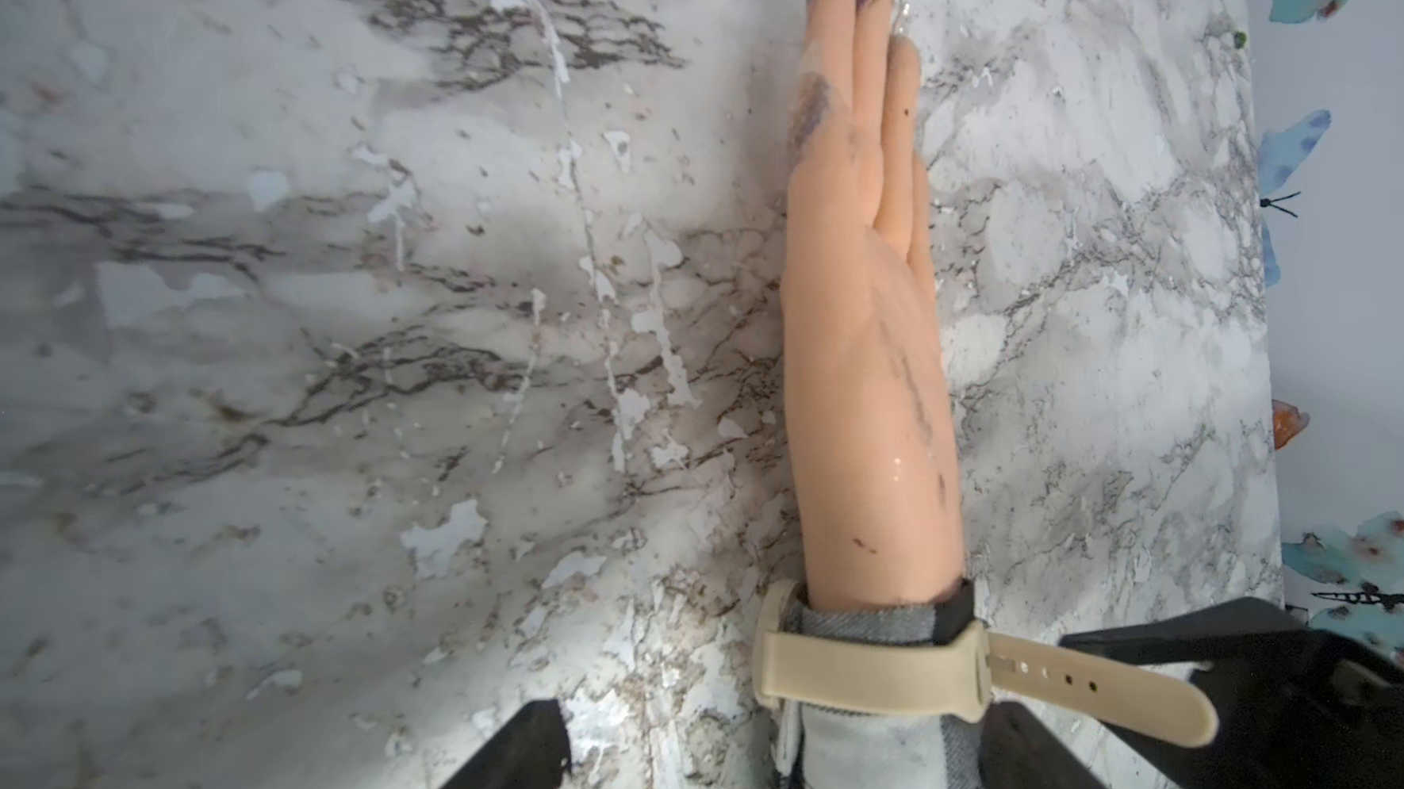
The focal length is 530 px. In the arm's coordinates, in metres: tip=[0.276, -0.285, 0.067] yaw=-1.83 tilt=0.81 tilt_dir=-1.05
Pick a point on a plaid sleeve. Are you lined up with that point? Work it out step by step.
Plaid sleeve: pixel (873, 767)
Where the gripper would land, going straight down: (641, 638)
Offset right in the picture ≈ 0.042 m
Offset up in the picture ≈ -0.027 m
Picture right, in the arm's axes = (cos(yaw), sin(yaw)) = (cos(-1.83), sin(-1.83)) = (-0.256, -0.967)
Picture up, in the arm's axes = (-sin(yaw), cos(yaw)) = (0.967, -0.256)
Move = offset right * picture right + offset up * picture up = 0.042 * (-0.256, -0.967) + (-0.027) * (0.967, -0.256) = (-0.037, -0.034) m
Goal = tip + move = (0.276, -0.285) + (-0.037, -0.034) = (0.239, -0.319) m
Length of the move = sqrt((-0.037)^2 + (-0.034)^2) = 0.050 m
Lined up (within 0.02 m)? 0.050 >= 0.02, so no
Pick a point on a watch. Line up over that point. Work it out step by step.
Watch: pixel (865, 679)
Where the gripper would land, going straight down: (641, 638)
Offset right in the picture ≈ 0.037 m
Offset up in the picture ≈ -0.005 m
Picture right, in the arm's axes = (cos(yaw), sin(yaw)) = (cos(-1.83), sin(-1.83)) = (-0.256, -0.967)
Picture up, in the arm's axes = (-sin(yaw), cos(yaw)) = (0.967, -0.256)
Move = offset right * picture right + offset up * picture up = 0.037 * (-0.256, -0.967) + (-0.005) * (0.967, -0.256) = (-0.014, -0.034) m
Goal = tip + move = (0.276, -0.285) + (-0.014, -0.034) = (0.262, -0.319) m
Length of the move = sqrt((-0.014)^2 + (-0.034)^2) = 0.037 m
Already lined up (within 0.02 m)? 0.037 >= 0.02, so no
